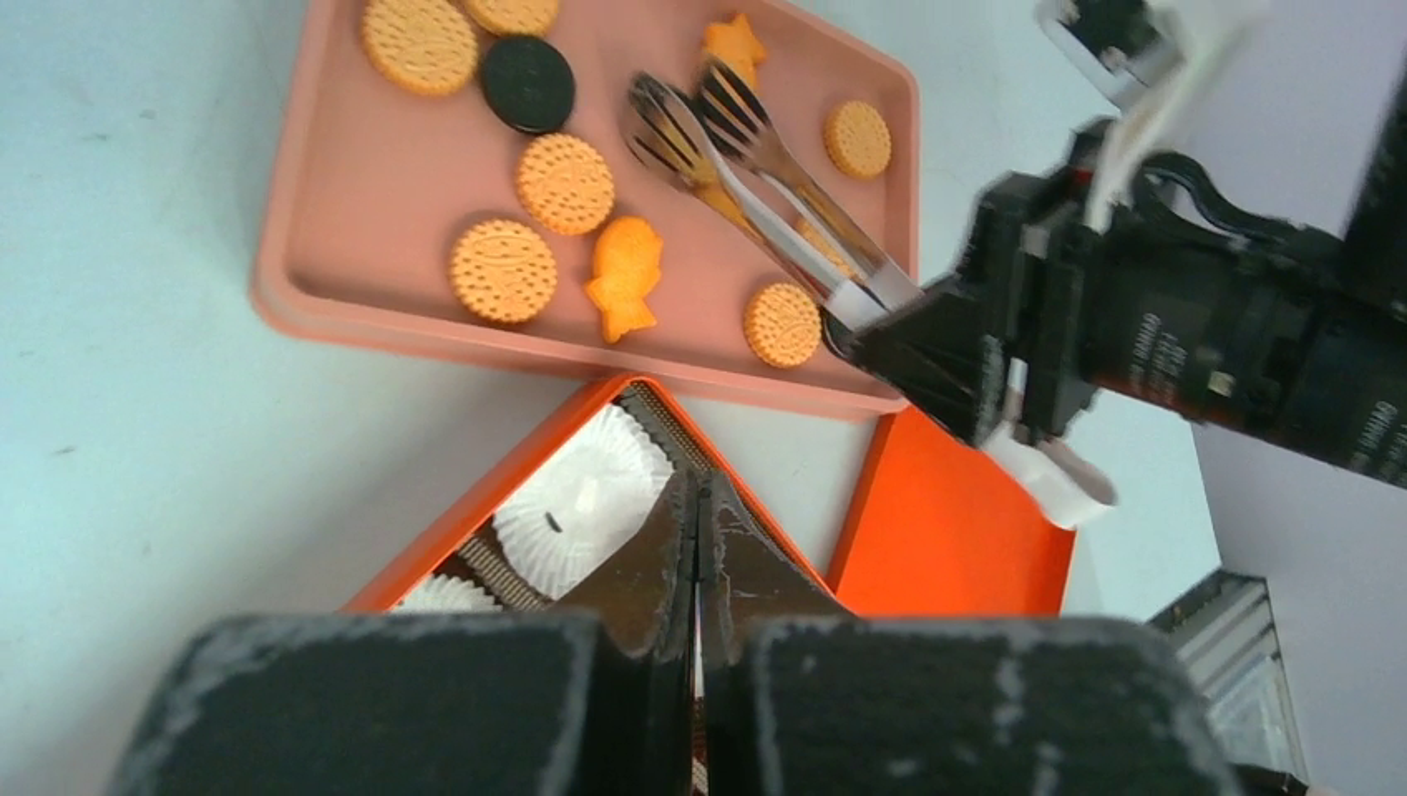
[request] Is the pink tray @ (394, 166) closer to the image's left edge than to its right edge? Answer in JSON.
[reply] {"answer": "yes"}
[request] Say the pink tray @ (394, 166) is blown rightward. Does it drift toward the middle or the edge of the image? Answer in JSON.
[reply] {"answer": "the middle"}
